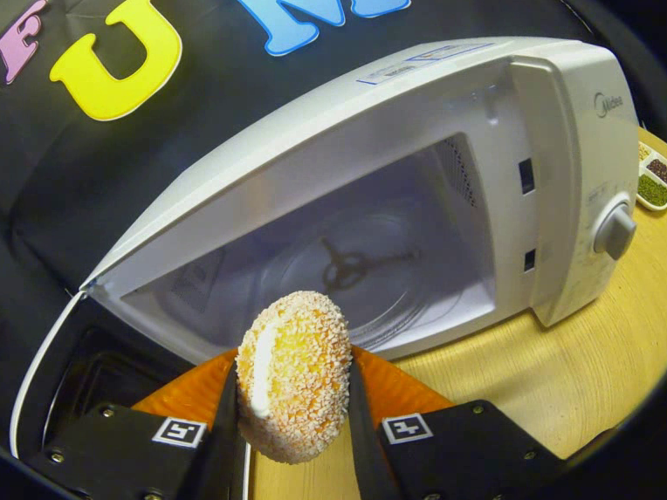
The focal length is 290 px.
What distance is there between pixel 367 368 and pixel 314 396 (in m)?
0.030

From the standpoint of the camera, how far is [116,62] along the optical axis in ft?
0.977

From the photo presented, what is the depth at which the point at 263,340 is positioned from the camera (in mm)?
112

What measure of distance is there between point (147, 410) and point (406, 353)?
215 millimetres

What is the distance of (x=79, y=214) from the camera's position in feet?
1.476

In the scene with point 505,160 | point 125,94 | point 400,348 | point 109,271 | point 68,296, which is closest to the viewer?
point 505,160

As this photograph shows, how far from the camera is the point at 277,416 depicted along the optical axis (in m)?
0.093

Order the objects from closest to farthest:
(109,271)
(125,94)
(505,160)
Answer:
(505,160)
(109,271)
(125,94)

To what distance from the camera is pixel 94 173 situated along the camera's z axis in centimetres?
42.7

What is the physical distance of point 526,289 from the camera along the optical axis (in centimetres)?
18.7

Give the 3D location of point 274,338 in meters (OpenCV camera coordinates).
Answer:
(-0.024, 0.043, 0.112)

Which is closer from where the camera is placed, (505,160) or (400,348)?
(505,160)

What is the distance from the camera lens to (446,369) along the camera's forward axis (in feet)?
0.724

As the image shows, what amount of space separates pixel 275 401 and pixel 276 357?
22mm

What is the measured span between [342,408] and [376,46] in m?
0.565

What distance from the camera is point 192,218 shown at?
0.121 m

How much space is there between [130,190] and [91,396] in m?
0.530

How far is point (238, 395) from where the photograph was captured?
0.101 metres

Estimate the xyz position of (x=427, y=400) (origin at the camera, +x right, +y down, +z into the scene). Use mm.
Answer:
(39, 66, 90)

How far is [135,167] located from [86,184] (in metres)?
0.151

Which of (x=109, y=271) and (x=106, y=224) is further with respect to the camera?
(x=106, y=224)

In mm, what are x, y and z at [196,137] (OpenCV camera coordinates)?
(-252, -242, 441)

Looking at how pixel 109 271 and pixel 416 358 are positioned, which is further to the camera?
pixel 416 358
